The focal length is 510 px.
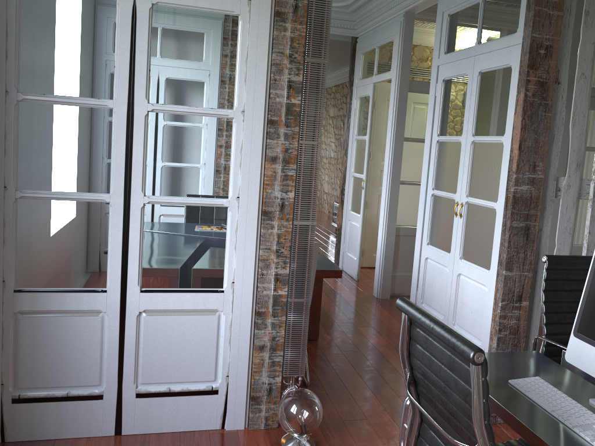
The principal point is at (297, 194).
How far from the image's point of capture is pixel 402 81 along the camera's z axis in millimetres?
4927

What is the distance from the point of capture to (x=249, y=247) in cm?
254

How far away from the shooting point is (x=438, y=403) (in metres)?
1.51

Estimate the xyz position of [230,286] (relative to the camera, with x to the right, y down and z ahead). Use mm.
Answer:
(-333, 456, 2553)

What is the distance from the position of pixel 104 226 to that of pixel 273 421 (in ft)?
4.30

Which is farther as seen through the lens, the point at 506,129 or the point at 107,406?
the point at 506,129

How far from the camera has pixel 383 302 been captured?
502 cm

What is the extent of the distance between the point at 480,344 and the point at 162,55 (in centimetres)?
269

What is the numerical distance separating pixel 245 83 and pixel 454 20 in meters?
2.25

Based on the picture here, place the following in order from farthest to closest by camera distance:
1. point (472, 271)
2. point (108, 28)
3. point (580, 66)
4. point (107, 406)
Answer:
point (472, 271) > point (580, 66) > point (107, 406) > point (108, 28)

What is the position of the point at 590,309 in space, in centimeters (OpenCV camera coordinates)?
(97, 38, 170)

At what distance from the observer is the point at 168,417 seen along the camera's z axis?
8.39 feet

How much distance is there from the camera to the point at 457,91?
3876 mm

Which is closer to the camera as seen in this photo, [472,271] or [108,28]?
[108,28]

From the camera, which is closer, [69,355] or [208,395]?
[69,355]

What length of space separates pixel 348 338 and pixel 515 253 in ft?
5.46

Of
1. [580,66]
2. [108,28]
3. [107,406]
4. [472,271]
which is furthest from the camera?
[472,271]

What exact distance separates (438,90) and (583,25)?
1.42 metres

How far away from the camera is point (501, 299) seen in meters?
2.79

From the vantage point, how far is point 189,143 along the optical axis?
2.45m

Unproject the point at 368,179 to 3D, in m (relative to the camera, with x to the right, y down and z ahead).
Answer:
(0.87, -0.18, 6.29)

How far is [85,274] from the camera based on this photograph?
241cm

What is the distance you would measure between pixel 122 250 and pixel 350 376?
1.75 metres
